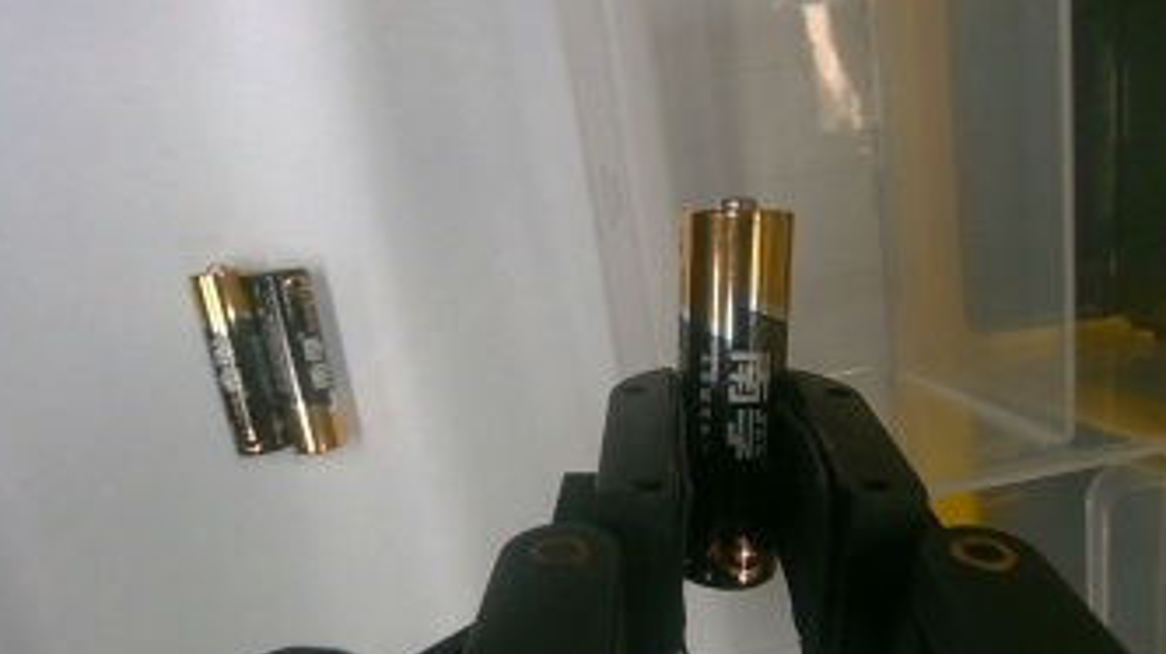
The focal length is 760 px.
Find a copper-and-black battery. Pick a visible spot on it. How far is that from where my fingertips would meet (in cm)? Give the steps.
Where the fingertips would meet: pixel (727, 460), depth: about 11.2 cm
Copper-and-black battery: pixel (733, 236), depth: about 9.9 cm
Ahead = object depth - fingertip depth = 9.9 - 11.2 = -1.3 cm
Right of the fingertips: about 0.0 cm
Down from the fingertips: about -3.0 cm
Distance = sqrt(ahead^2 + right^2 + down^2) = sqrt((-1.3)^2 + 0.0^2 + (-3.0)^2) = 3.3 cm
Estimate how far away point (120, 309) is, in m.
0.200
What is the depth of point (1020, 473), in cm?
13.5
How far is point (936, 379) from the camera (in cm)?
22.1
